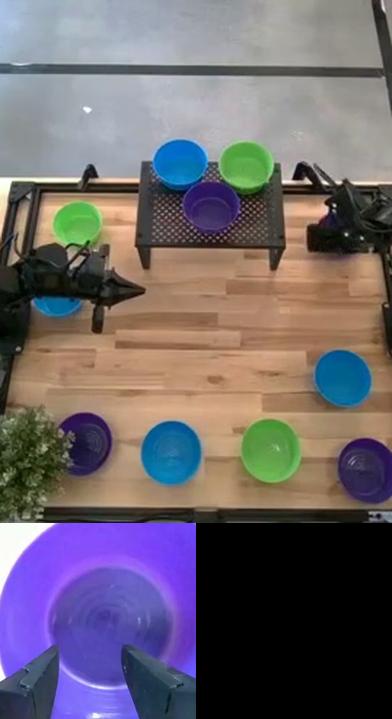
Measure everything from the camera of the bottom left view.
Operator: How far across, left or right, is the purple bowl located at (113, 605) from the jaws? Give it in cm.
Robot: right: 1.7
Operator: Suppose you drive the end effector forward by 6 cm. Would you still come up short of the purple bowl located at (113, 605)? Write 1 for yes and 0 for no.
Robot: 0
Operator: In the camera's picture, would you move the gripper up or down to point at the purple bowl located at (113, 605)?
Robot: up
